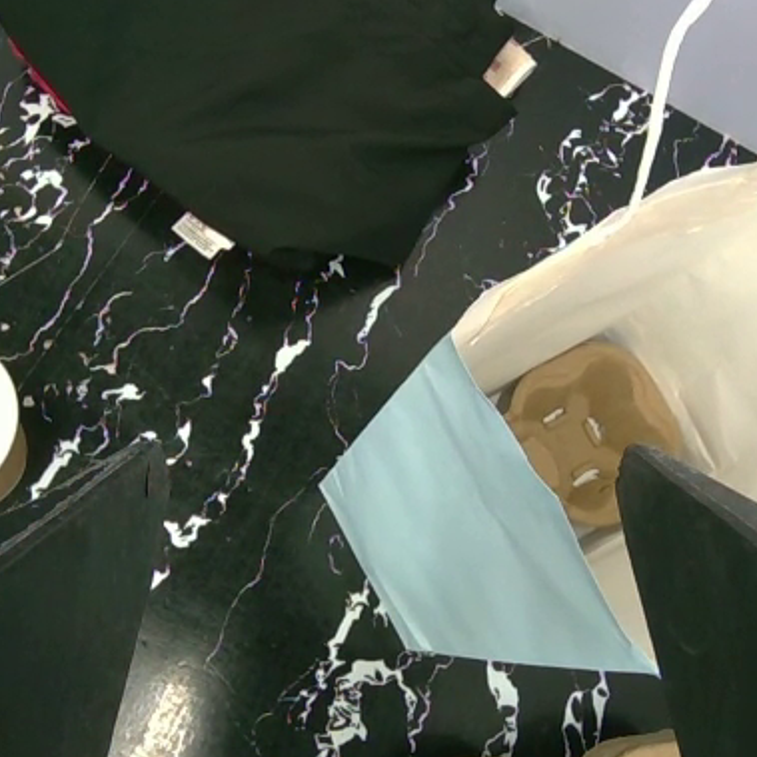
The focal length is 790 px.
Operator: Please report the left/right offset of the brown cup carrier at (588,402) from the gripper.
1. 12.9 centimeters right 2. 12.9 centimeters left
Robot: 1. 12.9 centimeters right
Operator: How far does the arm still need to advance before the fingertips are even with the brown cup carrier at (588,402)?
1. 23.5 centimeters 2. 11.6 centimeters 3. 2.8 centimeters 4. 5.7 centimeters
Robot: 1. 23.5 centimeters
